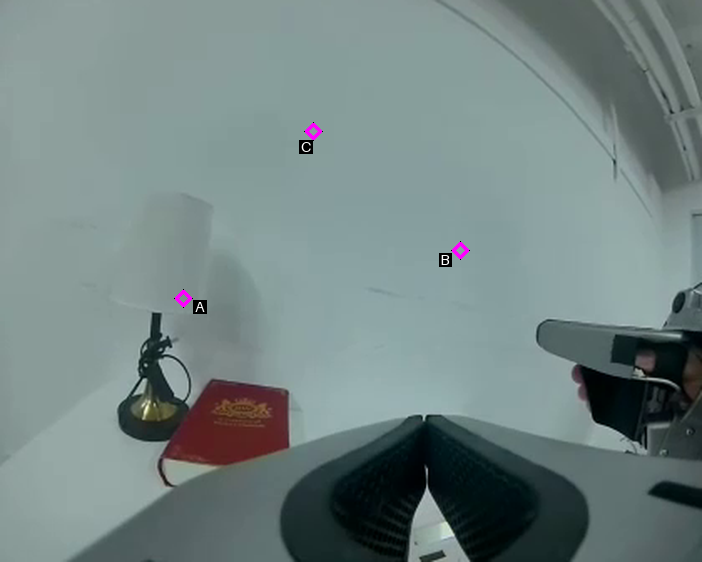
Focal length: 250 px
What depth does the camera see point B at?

0.659 m

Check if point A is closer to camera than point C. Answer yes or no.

yes

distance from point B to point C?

0.488 m

